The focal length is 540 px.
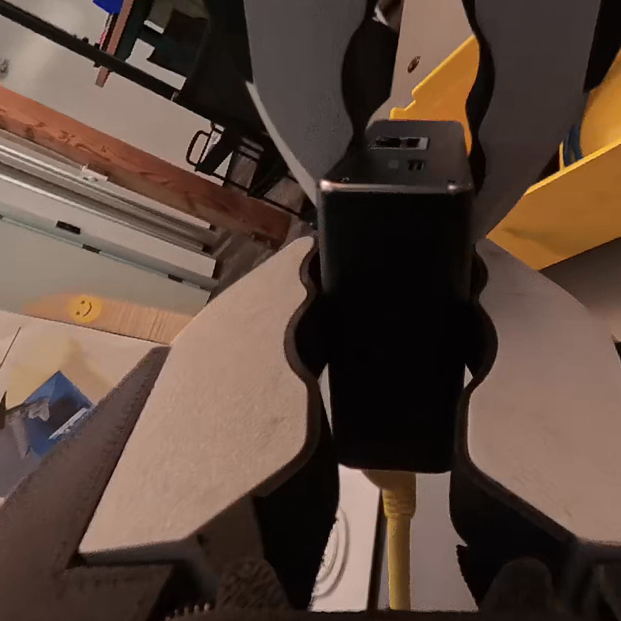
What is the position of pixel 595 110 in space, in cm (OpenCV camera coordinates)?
(25.1, -17.5, 42.4)

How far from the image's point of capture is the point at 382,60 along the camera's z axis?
116.1 centimetres

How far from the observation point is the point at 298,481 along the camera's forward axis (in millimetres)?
73

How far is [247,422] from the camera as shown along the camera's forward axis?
8.2cm

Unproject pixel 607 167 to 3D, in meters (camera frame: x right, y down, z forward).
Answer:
(0.176, -0.084, 0.287)

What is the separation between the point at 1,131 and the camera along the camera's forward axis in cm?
291.3

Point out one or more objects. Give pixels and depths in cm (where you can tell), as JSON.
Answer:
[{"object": "yellow cord", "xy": [396, 549]}, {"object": "black switch", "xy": [394, 335], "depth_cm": 10.0}]

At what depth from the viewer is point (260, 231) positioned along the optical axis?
3.31m

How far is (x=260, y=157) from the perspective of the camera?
111.58 inches

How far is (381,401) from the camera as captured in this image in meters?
0.11

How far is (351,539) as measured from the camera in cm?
53.4
